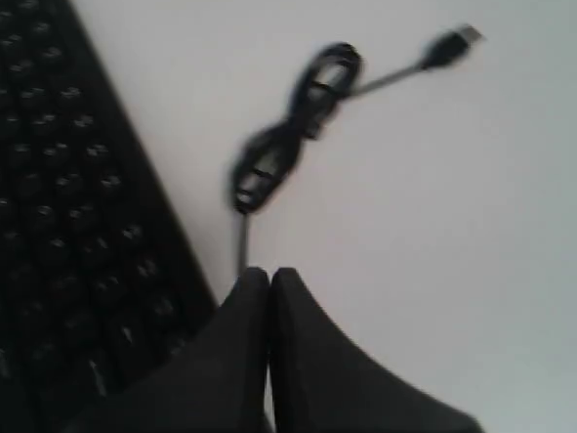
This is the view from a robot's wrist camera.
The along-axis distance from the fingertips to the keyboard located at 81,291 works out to 3.9 in.
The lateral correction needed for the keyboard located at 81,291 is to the left.
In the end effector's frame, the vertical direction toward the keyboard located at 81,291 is down.
